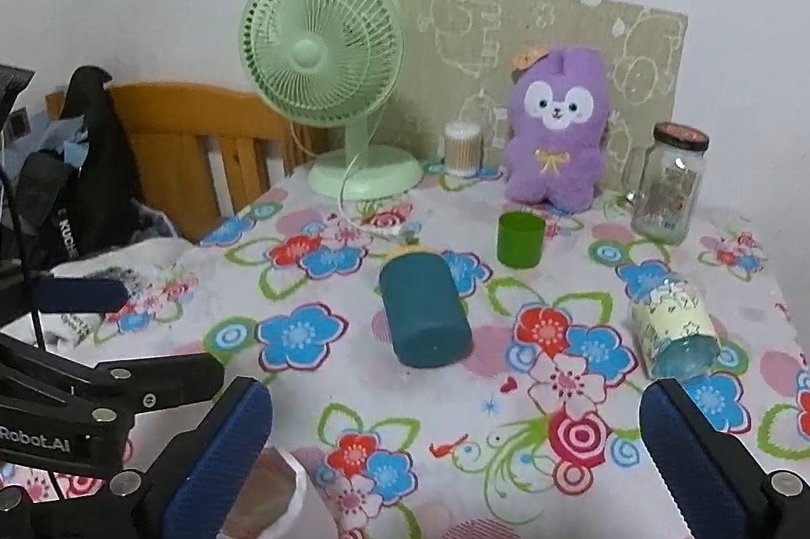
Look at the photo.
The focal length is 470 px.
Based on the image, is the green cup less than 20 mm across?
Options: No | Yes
No
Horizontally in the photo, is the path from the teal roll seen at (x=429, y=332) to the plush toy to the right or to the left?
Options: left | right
right
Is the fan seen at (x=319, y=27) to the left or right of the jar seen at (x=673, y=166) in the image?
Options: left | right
left
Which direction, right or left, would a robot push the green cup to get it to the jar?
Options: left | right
right
